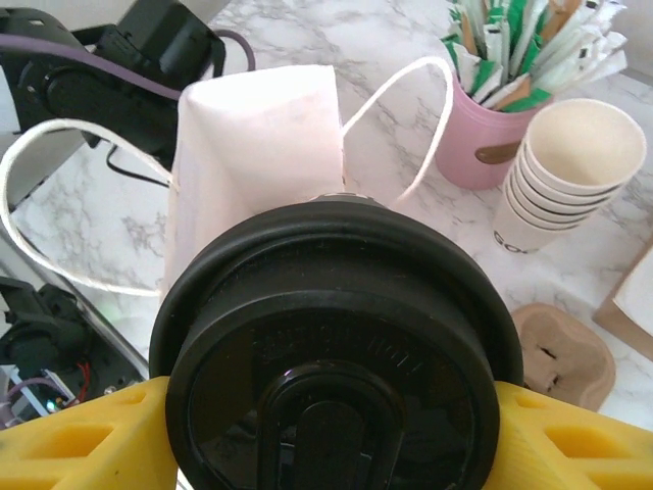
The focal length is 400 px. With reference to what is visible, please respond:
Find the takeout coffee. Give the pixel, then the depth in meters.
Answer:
(337, 357), 0.074 meters

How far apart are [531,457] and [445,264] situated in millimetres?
37

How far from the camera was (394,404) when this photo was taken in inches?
2.93

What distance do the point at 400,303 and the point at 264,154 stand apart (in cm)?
28.8

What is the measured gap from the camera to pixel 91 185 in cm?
61.5

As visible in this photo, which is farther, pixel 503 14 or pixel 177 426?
pixel 503 14

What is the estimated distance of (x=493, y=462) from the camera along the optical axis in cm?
8.2

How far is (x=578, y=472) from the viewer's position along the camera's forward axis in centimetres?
5.7

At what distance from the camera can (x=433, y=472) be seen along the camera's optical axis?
8.1 cm

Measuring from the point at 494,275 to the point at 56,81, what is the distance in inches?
18.33

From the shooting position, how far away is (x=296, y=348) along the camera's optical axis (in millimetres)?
73

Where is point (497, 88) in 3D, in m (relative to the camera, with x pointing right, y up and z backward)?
(0.151, 0.142, -0.355)

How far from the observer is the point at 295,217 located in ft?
0.264

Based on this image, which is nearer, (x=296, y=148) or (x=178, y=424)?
(x=178, y=424)

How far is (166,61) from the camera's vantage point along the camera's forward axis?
0.320 meters

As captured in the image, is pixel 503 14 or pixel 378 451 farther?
pixel 503 14

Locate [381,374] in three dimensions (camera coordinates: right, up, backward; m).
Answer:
(0.010, -0.023, -0.074)
